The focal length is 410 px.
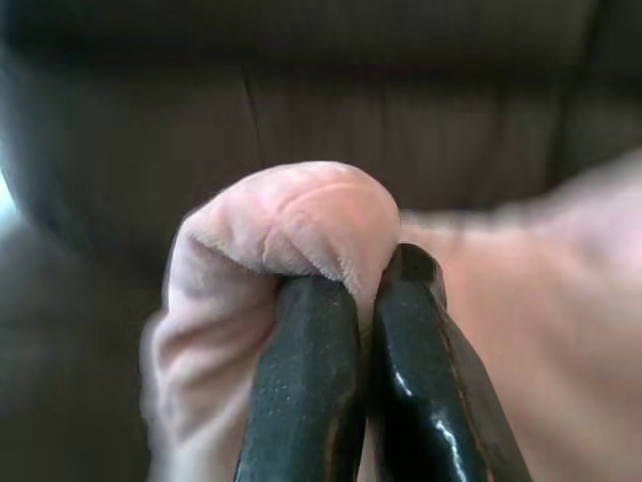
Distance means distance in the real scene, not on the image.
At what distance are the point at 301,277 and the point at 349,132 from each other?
0.435 metres

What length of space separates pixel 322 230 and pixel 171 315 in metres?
0.052

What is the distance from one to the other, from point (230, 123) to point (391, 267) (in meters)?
0.426

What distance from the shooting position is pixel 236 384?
0.099m

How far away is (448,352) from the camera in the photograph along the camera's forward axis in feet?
0.192

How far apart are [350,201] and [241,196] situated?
2.4 cm

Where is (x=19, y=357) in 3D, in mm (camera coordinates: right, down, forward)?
(-264, 105, 350)

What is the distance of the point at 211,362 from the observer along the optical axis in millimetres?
100

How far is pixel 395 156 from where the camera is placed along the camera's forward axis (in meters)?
0.504

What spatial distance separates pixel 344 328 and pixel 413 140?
1.570 ft

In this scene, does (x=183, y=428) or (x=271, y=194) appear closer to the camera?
(x=271, y=194)

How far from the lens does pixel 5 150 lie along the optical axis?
18.11 inches

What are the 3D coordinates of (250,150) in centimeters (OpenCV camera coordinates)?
(-8.5, -10.1, 46.9)

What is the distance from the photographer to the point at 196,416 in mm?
102

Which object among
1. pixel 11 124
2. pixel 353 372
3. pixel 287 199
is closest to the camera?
pixel 353 372

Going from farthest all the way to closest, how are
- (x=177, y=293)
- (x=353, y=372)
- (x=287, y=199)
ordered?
(x=177, y=293), (x=287, y=199), (x=353, y=372)

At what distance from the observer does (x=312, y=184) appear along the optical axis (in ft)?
0.260

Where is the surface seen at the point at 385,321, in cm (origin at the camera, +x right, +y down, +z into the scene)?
(1.0, 1.3, 6.4)

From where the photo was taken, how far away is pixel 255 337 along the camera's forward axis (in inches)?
3.73

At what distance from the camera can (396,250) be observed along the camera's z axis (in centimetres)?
8.4

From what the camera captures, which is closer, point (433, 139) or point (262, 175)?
point (262, 175)
